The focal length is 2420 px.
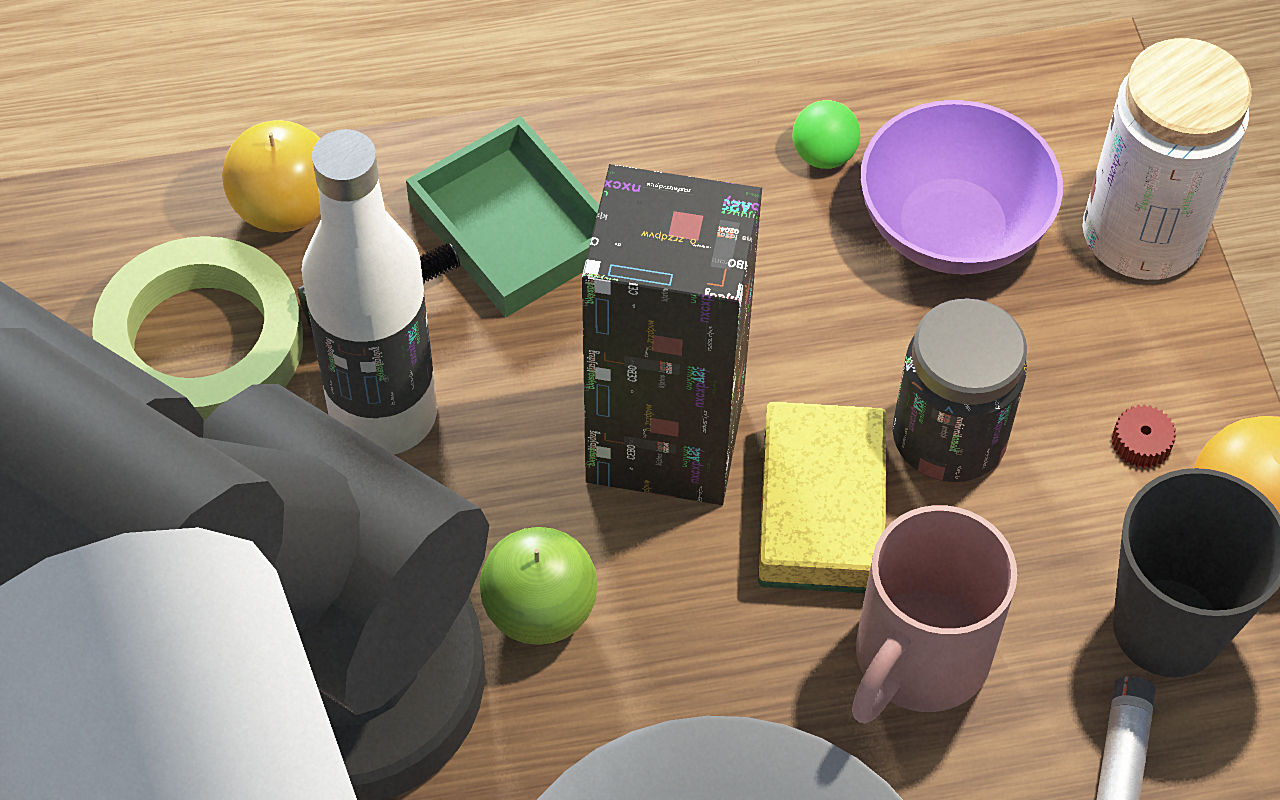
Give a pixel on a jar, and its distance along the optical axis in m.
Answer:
(960, 390), 1.237 m

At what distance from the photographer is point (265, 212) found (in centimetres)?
136.2

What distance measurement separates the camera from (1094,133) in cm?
144.4

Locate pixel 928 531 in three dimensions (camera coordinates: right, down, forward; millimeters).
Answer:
(146, 67, 1222)

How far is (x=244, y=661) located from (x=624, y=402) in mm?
638

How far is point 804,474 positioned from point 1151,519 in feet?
0.599

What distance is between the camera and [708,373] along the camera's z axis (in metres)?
1.197

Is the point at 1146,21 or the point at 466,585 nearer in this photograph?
the point at 466,585

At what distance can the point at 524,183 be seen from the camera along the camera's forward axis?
141.6cm

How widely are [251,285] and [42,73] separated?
1.177 meters

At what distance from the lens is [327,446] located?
3.610 ft

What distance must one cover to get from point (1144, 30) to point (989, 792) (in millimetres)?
1425

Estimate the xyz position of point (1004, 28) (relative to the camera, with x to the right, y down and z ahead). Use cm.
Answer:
(37.4, -38.1, 247.9)

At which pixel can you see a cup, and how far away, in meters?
(1195,564), 1.266 meters

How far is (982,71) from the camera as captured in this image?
1.468 meters

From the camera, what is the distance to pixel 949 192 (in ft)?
4.641

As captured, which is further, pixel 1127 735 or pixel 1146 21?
pixel 1146 21

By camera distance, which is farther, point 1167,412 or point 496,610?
point 1167,412

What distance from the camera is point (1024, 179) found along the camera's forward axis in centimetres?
140.0
